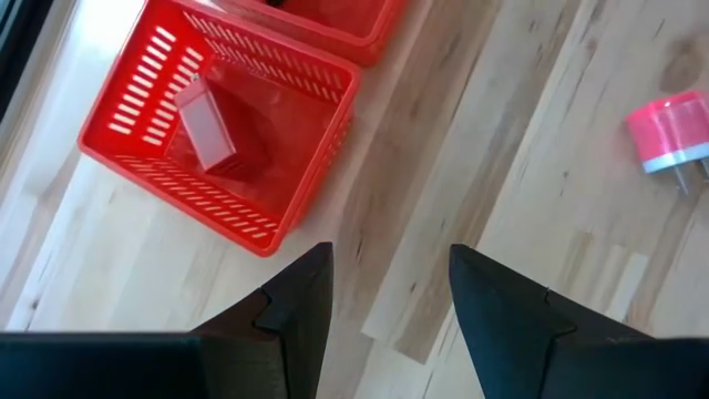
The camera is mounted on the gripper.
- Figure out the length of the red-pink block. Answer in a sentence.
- The estimated length of the red-pink block is 7.0 centimetres.
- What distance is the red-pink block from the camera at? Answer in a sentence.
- The depth of the red-pink block is 21.6 centimetres.
